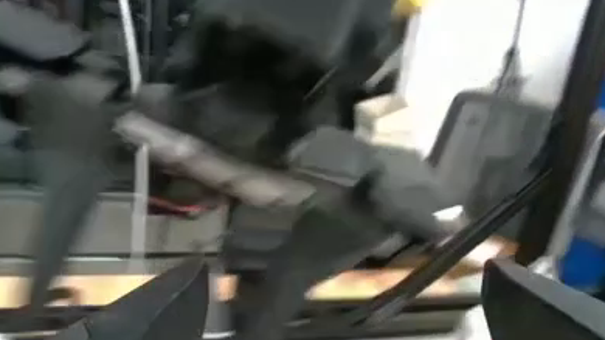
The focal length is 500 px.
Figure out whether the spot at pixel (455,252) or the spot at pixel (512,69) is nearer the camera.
The spot at pixel (455,252) is in front.
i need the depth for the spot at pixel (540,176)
Roughly 611 mm from the viewpoint.
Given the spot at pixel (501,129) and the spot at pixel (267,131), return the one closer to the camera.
Looks like the spot at pixel (267,131).
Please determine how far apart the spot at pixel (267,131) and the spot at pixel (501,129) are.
Best guess: 1295 mm.
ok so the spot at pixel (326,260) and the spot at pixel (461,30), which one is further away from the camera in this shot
It would be the spot at pixel (461,30).
